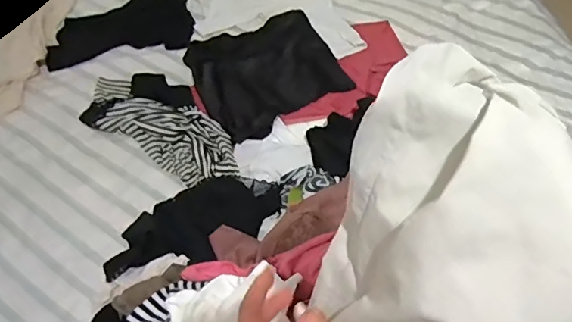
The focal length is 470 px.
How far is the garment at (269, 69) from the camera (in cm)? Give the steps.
Opposite edges: (205, 108), (325, 43)
True size ≈ 32.9 cm
Size in pixels = √((325 - 205)² + (108 - 43)²) = 136 px
Depth = focal length × true size / size in pixels = 470 × 32.9 / 136 = 113.7 cm
